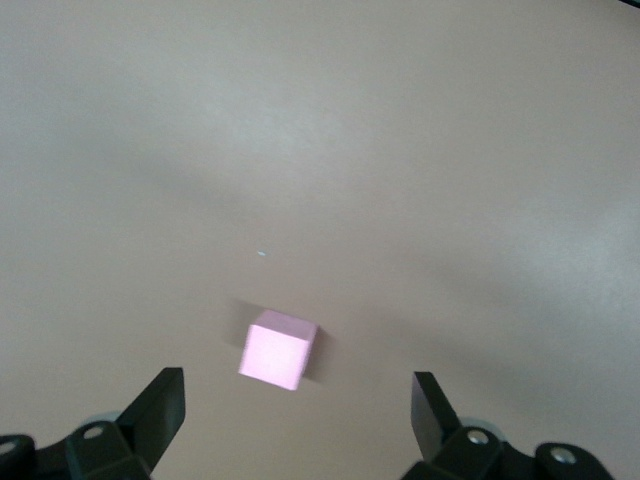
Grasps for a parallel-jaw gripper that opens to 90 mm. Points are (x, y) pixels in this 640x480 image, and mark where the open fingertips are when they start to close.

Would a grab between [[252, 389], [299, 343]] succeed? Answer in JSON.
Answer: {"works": false, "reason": "finger_hits_object"}

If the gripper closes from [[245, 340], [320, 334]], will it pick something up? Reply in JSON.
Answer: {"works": true}

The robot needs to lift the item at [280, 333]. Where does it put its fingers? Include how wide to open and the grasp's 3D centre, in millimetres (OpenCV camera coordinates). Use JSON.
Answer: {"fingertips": [[246, 335], [316, 358]], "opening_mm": 86, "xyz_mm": [-48, 118, 448]}

